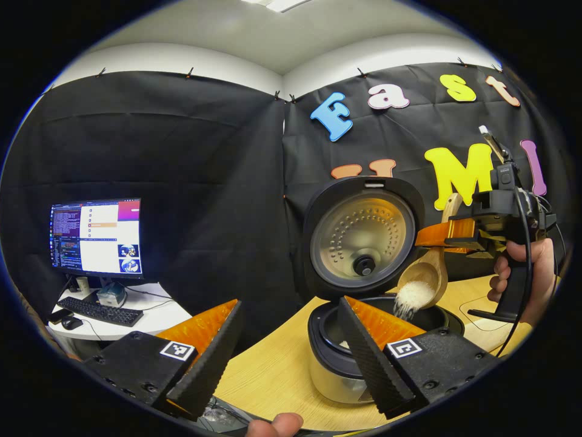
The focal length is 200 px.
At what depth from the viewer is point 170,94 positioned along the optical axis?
22.75 inches

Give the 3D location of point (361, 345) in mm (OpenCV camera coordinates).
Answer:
(39, 80, 80)

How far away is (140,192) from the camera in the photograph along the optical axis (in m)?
0.584

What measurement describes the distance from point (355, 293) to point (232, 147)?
2.825 ft

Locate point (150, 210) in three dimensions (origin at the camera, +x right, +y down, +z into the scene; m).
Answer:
(-0.563, -0.036, 0.623)

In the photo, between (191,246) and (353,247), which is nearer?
(353,247)

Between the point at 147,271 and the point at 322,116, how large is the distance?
1207 mm

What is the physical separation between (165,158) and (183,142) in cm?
11.4

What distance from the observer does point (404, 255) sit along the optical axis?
301 millimetres

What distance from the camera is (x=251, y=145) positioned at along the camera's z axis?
91.0 centimetres

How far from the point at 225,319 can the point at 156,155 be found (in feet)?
2.636

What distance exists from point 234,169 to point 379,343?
0.911 metres

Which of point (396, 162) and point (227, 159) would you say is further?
point (227, 159)

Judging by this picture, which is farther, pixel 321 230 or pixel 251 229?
pixel 251 229

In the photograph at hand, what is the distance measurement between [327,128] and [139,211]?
0.937 meters

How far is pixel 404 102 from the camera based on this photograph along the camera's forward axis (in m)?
0.612

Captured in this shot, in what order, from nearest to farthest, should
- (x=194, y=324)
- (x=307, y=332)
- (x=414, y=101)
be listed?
(x=194, y=324), (x=307, y=332), (x=414, y=101)

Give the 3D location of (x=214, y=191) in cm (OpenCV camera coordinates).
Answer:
(-34.2, -13.7, 80.3)

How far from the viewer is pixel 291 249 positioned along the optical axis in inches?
38.77

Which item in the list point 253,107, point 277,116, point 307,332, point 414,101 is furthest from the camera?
point 277,116

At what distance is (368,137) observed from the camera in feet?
2.506

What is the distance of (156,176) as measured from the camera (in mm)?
622

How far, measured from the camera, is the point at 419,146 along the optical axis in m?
0.607
